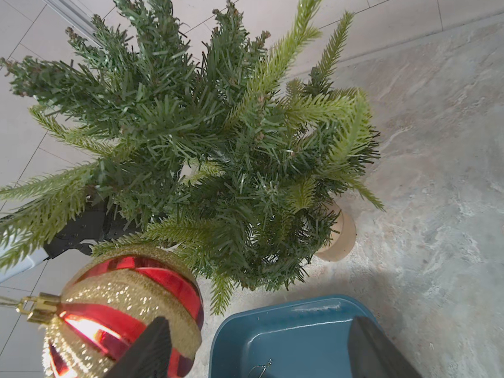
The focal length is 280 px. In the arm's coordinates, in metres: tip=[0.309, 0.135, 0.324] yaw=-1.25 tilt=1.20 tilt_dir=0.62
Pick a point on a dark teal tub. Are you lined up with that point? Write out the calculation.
Dark teal tub: at (285, 306)
Where the gripper would land if it went straight down: (434, 372)
Gap right in the picture ≈ -0.142 m
Gap up in the picture ≈ 0.066 m
Picture right, in the arm's axes = (cos(yaw), sin(yaw)) = (cos(-1.25), sin(-1.25)) = (0.315, -0.949)
Picture up, in the arm's axes = (-sin(yaw), cos(yaw)) = (0.949, 0.315)
Move = gap right * picture right + gap up * picture up = -0.142 * (0.315, -0.949) + 0.066 * (0.949, 0.315) = (0.018, 0.156) m
New position = tip + move = (0.309, 0.135) + (0.018, 0.156) = (0.327, 0.291) m
Distance to move = sqrt(0.018^2 + 0.156^2) = 0.157 m
Lined up (within 0.02 m)? 0.157 >= 0.02, so no
